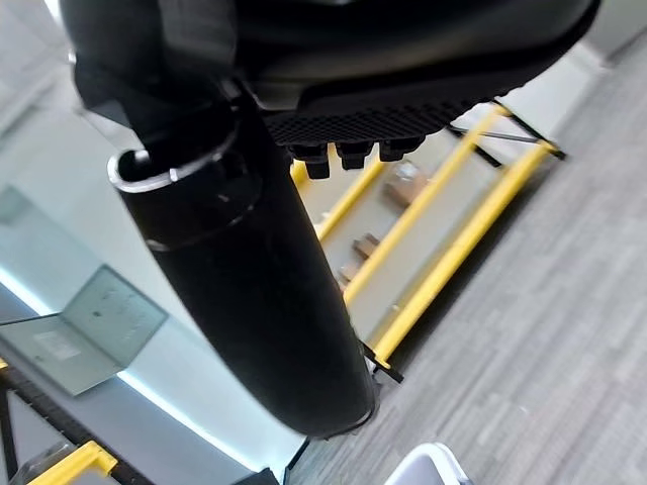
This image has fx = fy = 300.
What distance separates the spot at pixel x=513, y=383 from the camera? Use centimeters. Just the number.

106

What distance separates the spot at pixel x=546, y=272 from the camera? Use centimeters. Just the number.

128

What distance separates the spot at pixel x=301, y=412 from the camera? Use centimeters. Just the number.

10

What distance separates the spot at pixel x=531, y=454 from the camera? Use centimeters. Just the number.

85

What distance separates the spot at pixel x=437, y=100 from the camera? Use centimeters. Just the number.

6

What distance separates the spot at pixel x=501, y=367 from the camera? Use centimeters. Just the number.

115

